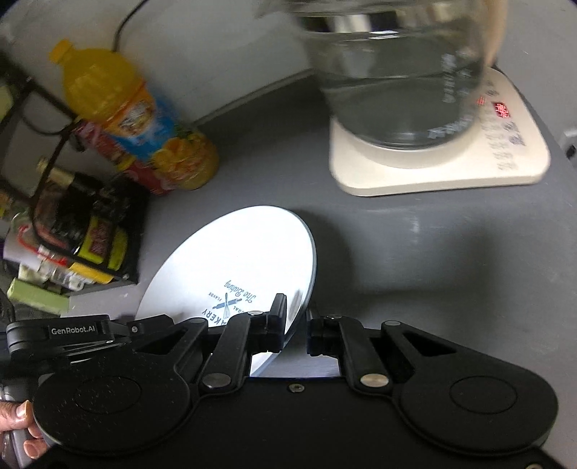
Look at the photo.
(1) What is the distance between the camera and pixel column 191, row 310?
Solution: 20.2 centimetres
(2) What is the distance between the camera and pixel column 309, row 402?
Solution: 5.1 centimetres
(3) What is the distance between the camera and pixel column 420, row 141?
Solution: 17.2 centimetres
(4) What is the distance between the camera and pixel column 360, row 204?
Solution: 24.6 centimetres
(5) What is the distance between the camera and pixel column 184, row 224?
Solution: 34.2 centimetres
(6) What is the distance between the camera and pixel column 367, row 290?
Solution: 21.4 centimetres
